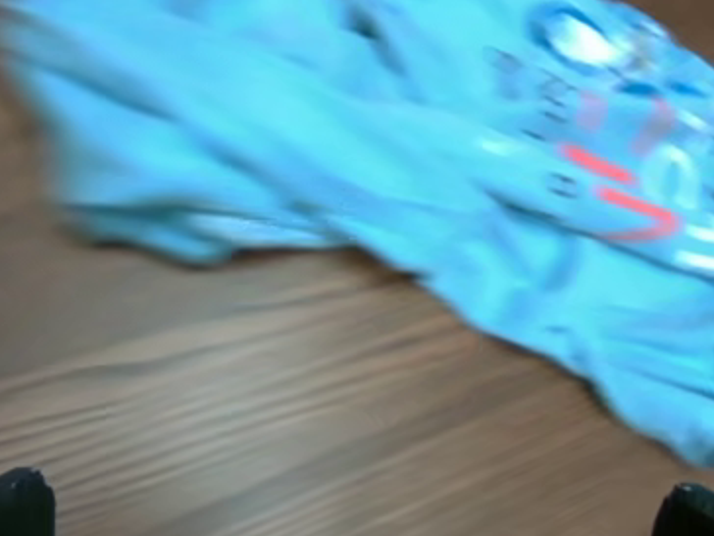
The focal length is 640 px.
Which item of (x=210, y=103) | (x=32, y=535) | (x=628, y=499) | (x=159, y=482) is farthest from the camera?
(x=628, y=499)

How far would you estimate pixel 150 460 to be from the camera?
24.5 cm

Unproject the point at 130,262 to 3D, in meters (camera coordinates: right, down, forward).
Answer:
(-0.096, -0.002, 0.270)

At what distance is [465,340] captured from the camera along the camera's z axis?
30.0 centimetres

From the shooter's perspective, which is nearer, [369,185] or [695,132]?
[369,185]

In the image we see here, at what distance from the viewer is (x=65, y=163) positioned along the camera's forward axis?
26.2 centimetres

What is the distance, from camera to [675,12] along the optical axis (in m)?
0.432

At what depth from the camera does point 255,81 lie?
0.904ft

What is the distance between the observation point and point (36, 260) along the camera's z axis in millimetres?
260

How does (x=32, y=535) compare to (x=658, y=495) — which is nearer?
(x=32, y=535)

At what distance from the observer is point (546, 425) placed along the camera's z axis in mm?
297

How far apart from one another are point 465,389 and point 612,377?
7.6cm

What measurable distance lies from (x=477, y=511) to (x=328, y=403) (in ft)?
0.262

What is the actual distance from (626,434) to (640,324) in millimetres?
58

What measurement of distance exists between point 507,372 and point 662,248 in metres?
0.109

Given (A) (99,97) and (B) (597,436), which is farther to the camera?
(B) (597,436)

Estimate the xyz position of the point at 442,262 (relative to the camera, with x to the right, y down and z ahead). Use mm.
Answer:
(40, -3, 303)

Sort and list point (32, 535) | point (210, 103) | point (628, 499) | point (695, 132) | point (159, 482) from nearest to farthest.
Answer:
point (32, 535)
point (159, 482)
point (210, 103)
point (628, 499)
point (695, 132)

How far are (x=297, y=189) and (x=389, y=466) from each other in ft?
0.406

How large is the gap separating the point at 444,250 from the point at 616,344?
0.103 metres

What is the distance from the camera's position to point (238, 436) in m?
0.257

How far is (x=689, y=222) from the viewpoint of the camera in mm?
330

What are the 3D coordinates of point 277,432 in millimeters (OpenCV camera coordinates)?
(-33, 68, 262)
